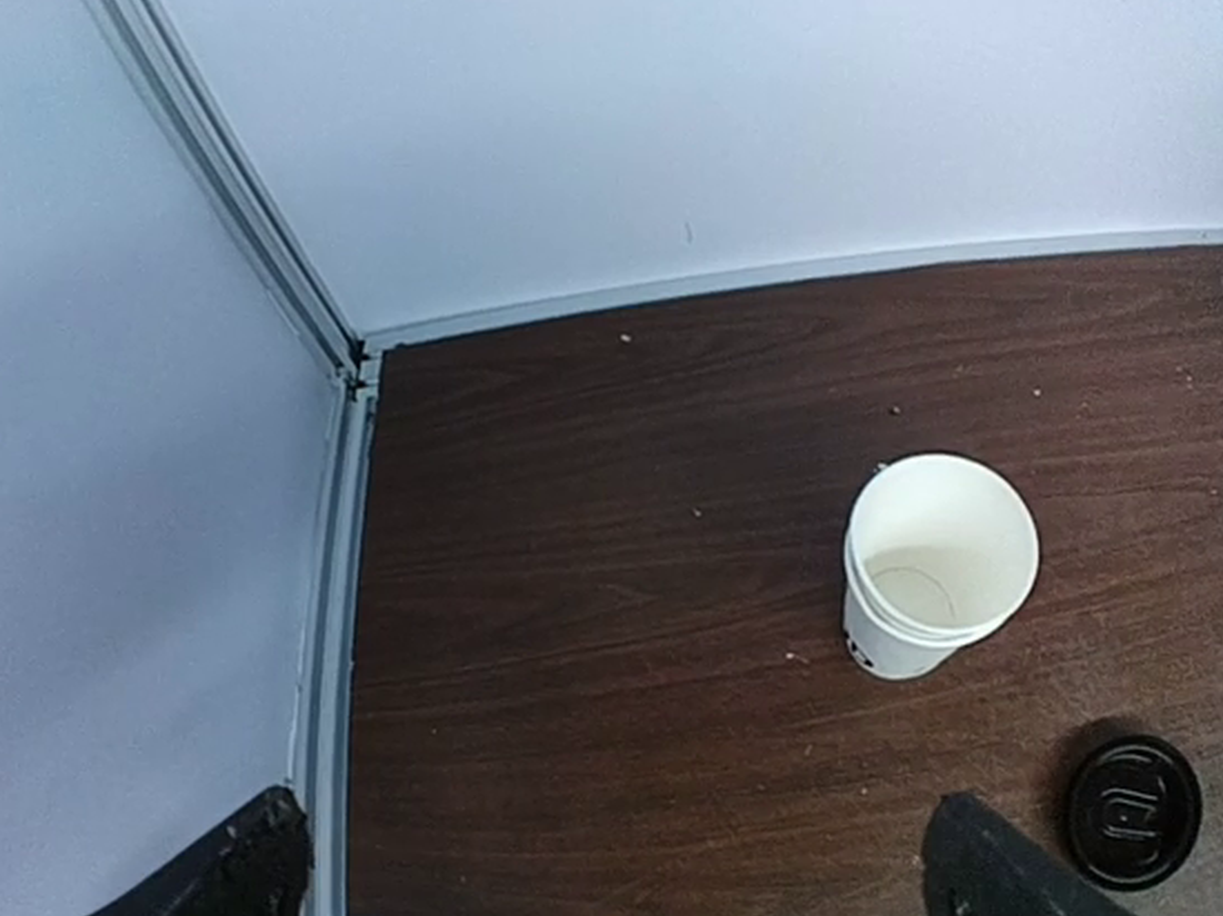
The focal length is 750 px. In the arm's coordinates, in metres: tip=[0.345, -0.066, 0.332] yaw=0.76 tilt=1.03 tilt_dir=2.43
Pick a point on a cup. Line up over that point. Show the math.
Cup: pixel (939, 561)
Where the gripper would land: (709, 887)
Error right in the image ~ 0.137 m
Error up in the image ~ 0.158 m
Image right, in the arm's axes = (cos(yaw), sin(yaw)) = (cos(0.76), sin(0.76)) = (0.725, 0.689)
Image up, in the arm's axes = (-sin(yaw), cos(yaw)) = (-0.689, 0.725)
Move = error right * image right + error up * image up = 0.137 * (0.725, 0.689) + 0.158 * (-0.689, 0.725) = (-0.010, 0.209) m
New position = tip + move = (0.345, -0.066) + (-0.010, 0.209) = (0.335, 0.143) m
Length of the move = sqrt((-0.010)**2 + 0.209**2) = 0.209 m
Lined up before moving (within 0.02 m)? 0.209 >= 0.02, so no
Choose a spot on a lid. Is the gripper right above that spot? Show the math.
Lid: pixel (1132, 808)
Where the gripper would land: (709, 887)
Error right in the image ~ 0.244 m
Error up in the image ~ 0.008 m
Image right, in the arm's axes = (cos(yaw), sin(yaw)) = (cos(0.76), sin(0.76)) = (0.725, 0.689)
Image up, in the arm's axes = (-sin(yaw), cos(yaw)) = (-0.689, 0.725)
Move = error right * image right + error up * image up = 0.244 * (0.725, 0.689) + 0.008 * (-0.689, 0.725) = (0.171, 0.174) m
New position = tip + move = (0.345, -0.066) + (0.171, 0.174) = (0.516, 0.108) m
Length of the move = sqrt(0.171**2 + 0.174**2) = 0.244 m
Lined up (within 0.02 m)? 0.244 >= 0.02, so no
